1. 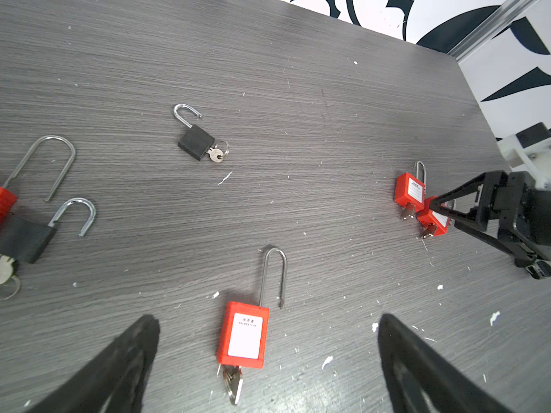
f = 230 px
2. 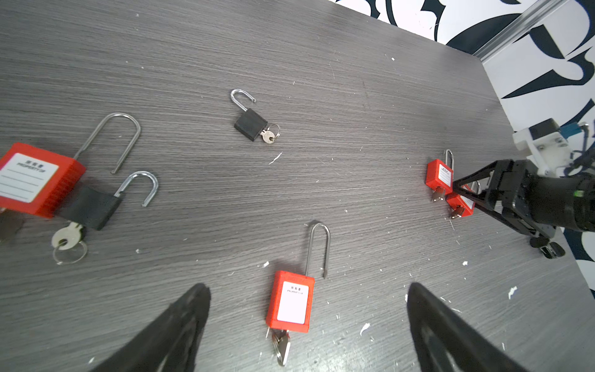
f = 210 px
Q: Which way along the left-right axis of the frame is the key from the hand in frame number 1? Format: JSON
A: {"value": "left"}
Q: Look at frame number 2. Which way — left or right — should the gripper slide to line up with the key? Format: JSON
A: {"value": "left"}
